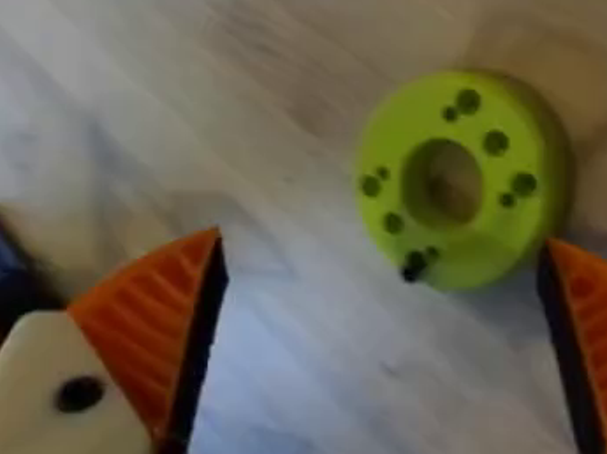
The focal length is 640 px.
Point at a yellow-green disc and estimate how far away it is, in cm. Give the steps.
Location: (474, 111)
Edges: (378, 245), (544, 104)
Span in the image = sqrt((544 - 378)^2 + (245 - 104)^2) = 218 px
True span: about 8.9 cm
Distance = focal length * true span / span in the image = 640 * 8.9 / 218 = 26.1 cm
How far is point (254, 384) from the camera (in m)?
0.373
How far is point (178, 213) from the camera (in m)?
0.387
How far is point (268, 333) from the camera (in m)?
0.359
